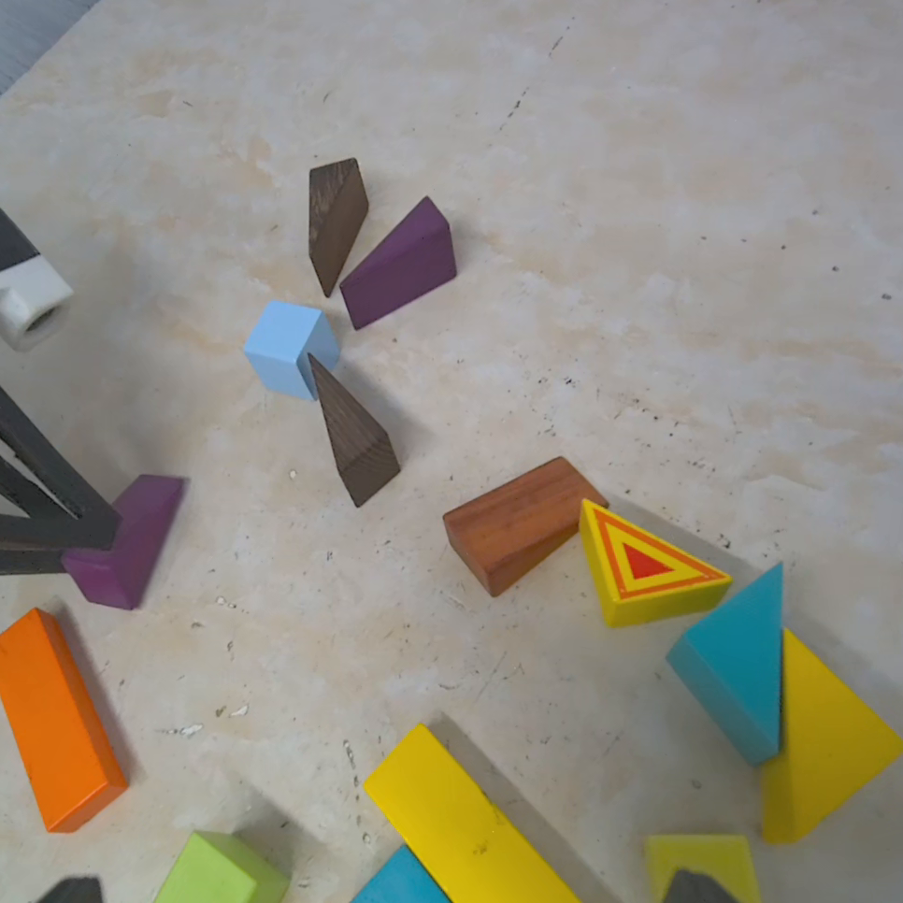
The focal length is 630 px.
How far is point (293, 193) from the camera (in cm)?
36.9
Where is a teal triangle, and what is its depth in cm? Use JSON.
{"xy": [727, 654], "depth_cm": 19.4}
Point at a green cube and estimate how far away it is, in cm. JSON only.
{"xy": [222, 892], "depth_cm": 19.9}
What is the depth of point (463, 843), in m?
0.20
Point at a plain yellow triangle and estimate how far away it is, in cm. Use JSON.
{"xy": [839, 744], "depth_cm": 17.8}
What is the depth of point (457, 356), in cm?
29.6
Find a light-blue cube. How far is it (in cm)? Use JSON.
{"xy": [291, 331], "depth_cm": 28.7}
